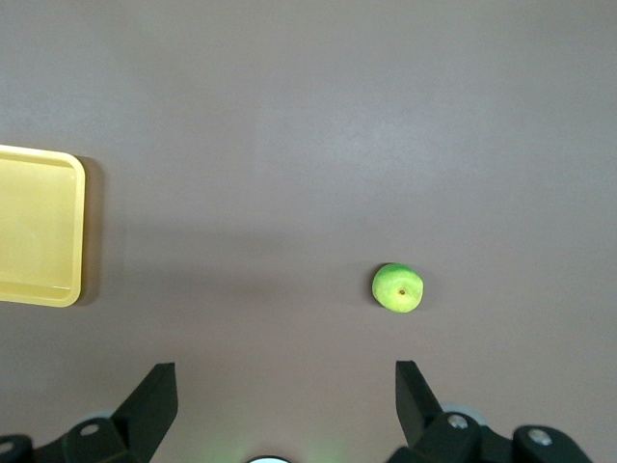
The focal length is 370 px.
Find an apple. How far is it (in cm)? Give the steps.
Position in the image: (397, 286)
Edge pixels: (375, 273), (419, 302)
Size in pixels = sqrt((419 - 375)**2 + (302 - 273)**2) = 53 px
True size ~ 8.4 cm
Depth = focal length * true size / size in pixels = 370 * 8.4 / 53 = 58.6 cm
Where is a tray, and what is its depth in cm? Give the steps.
Position in the image: (80, 231)
Edge pixels: (42, 150), (42, 305)
Size in pixels = 305 - 150 = 155 px
True size ~ 26.1 cm
Depth = focal length * true size / size in pixels = 370 * 26.1 / 155 = 62.3 cm
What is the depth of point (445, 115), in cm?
61.9
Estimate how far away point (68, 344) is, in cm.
67.7
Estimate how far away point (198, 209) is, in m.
0.643
